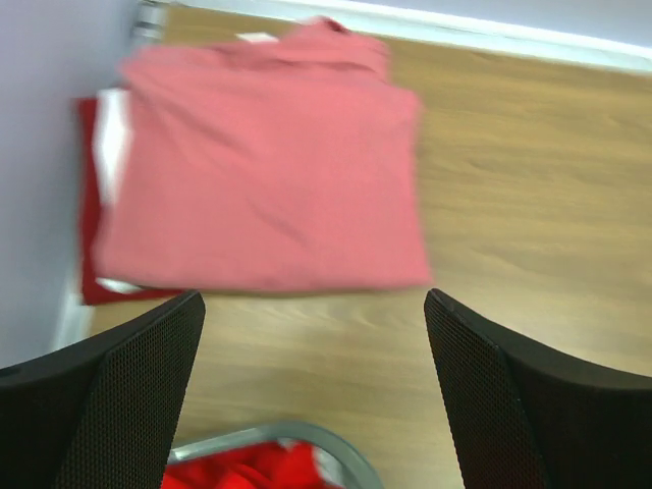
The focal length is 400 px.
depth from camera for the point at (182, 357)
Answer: Its depth is about 12.9 centimeters.
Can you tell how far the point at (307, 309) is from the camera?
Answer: It's about 38.0 centimeters away.
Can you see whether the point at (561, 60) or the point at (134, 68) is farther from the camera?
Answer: The farther one is the point at (561, 60).
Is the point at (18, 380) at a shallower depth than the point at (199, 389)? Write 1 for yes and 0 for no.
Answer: 1
